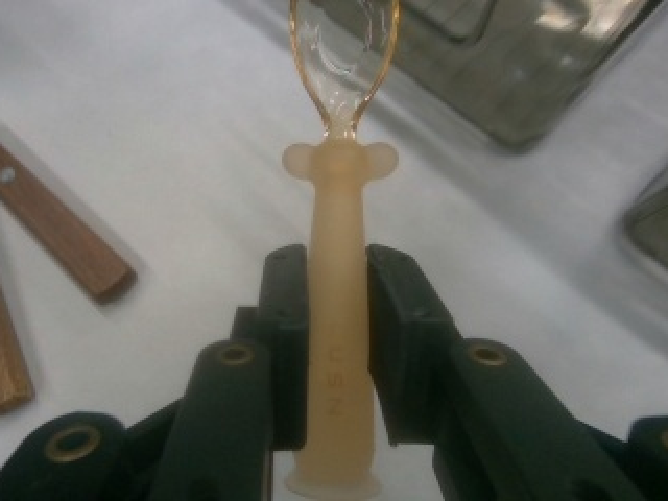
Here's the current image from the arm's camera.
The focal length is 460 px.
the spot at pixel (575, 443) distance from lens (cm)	5
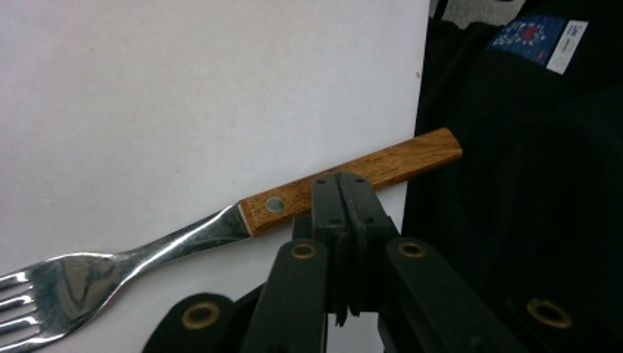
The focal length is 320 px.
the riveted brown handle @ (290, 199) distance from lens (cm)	10
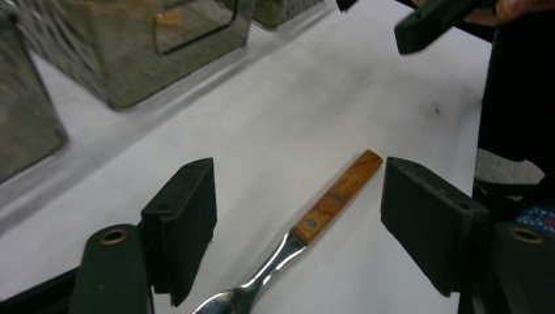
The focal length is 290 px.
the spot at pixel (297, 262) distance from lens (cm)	16
